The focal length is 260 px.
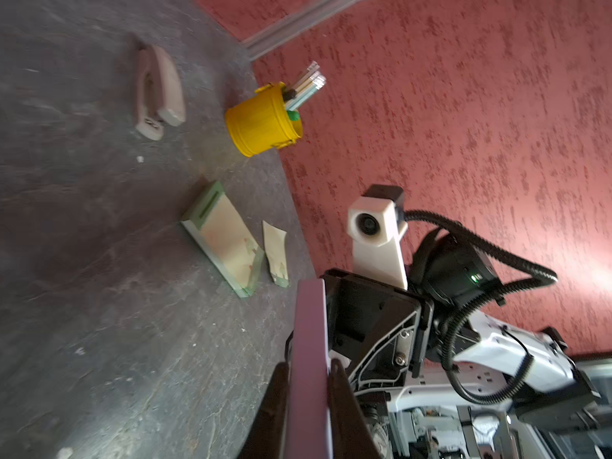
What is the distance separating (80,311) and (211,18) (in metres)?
0.568

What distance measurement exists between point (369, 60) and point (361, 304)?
0.650 metres

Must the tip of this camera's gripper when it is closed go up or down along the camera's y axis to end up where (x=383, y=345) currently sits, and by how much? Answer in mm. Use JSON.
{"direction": "down", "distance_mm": 26}

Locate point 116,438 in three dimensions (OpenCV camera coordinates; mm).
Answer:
(-147, 152, 202)

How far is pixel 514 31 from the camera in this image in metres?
0.579

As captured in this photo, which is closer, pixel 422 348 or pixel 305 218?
pixel 422 348

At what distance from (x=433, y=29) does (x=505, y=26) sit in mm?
152

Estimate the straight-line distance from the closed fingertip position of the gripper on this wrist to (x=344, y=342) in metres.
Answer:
0.155

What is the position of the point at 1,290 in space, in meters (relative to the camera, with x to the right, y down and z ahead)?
(-0.192, 0.036, 0.164)

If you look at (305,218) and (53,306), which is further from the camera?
(305,218)

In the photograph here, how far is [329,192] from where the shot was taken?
758 mm

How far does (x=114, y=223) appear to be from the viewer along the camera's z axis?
24.0cm

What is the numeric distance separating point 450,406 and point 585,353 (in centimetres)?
55.7

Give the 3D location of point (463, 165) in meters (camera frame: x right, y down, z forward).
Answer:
(0.404, -0.155, 0.658)

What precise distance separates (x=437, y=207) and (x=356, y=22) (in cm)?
49.4

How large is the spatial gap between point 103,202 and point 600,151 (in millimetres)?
939

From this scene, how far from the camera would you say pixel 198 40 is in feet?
1.506

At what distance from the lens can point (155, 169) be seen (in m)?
0.301

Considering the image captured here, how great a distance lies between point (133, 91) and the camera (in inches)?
11.74

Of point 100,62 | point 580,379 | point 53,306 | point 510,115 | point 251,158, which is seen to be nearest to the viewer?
point 53,306

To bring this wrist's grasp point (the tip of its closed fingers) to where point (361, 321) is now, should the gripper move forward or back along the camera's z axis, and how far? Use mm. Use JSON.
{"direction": "forward", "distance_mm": 138}

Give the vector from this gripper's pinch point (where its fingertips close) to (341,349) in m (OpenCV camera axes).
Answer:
(0.032, 0.055, 0.145)

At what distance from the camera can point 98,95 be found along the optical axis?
257 mm

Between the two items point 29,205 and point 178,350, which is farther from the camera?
point 178,350

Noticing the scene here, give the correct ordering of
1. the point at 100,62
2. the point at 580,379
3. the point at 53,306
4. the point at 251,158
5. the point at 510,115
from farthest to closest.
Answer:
the point at 510,115 > the point at 251,158 > the point at 580,379 > the point at 100,62 > the point at 53,306

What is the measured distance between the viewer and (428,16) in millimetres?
612

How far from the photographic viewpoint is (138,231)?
10.31 inches
